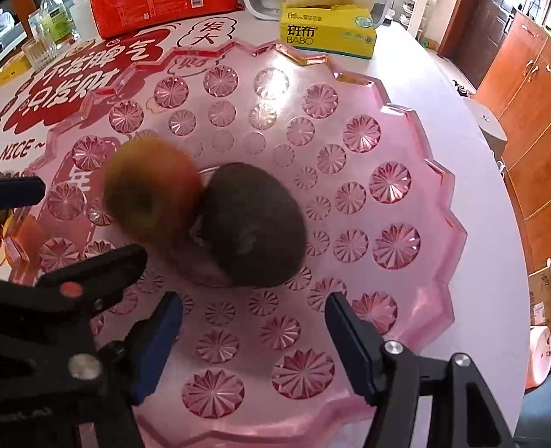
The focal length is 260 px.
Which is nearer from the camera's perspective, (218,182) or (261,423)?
(261,423)

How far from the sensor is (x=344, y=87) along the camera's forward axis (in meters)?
0.17

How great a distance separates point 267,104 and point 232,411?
207 mm

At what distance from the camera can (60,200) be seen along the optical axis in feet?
0.42

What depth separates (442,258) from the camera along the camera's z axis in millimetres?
110

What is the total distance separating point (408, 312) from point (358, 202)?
3.17 inches

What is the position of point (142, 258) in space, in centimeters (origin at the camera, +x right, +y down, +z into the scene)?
(-5.6, 1.5, 9.9)

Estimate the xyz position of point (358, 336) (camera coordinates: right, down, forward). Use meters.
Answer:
(0.030, 0.039, 0.081)

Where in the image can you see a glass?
[41,54]

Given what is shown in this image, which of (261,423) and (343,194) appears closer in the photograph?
(261,423)

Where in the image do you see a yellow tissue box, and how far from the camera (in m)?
(328, 30), 0.264 m

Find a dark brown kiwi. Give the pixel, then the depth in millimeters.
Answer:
(256, 228), 120 millimeters

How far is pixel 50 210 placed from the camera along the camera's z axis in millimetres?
121

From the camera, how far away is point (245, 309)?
0.477ft

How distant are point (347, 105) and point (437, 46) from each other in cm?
321.1

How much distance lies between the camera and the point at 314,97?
0.18 metres

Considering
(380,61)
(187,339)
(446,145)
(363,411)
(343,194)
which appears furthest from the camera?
(380,61)

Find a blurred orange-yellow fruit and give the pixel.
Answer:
[152,194]

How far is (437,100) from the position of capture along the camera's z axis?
277 millimetres

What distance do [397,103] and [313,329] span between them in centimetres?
27.3

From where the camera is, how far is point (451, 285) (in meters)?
0.17
